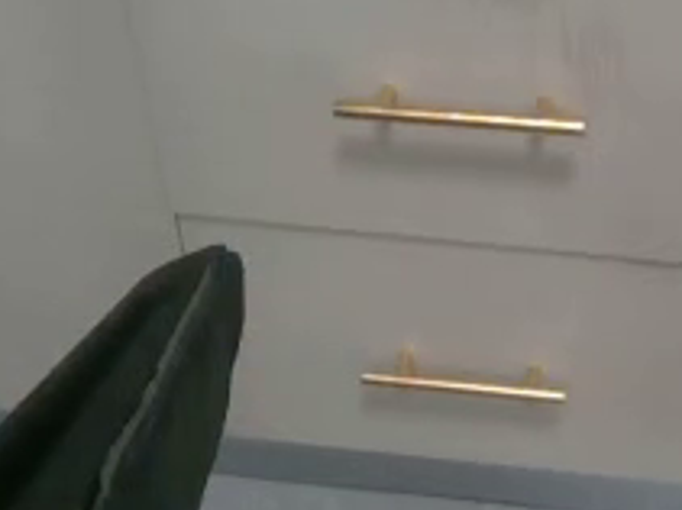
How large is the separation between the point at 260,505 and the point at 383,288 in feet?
0.877

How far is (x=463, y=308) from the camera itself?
814mm

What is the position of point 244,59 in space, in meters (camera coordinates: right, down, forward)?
(-0.058, -0.124, 0.707)

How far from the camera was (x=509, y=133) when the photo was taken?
2.294 ft

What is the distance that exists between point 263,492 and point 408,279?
0.946ft

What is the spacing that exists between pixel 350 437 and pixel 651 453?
26.4 centimetres

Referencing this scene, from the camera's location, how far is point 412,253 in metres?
0.788

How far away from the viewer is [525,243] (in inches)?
29.95

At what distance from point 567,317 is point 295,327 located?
21.7 centimetres

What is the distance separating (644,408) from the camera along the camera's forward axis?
846 millimetres

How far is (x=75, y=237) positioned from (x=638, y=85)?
0.437 metres

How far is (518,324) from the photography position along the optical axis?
81.2cm

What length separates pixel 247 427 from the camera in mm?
960

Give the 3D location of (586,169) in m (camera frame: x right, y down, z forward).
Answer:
(0.166, -0.059, 0.704)

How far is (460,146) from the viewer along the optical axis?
28.18 inches

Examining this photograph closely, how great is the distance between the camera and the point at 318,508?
3.133 feet

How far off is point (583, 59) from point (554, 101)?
3.6 cm

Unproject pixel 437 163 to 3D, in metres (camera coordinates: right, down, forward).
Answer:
(0.067, -0.063, 0.727)
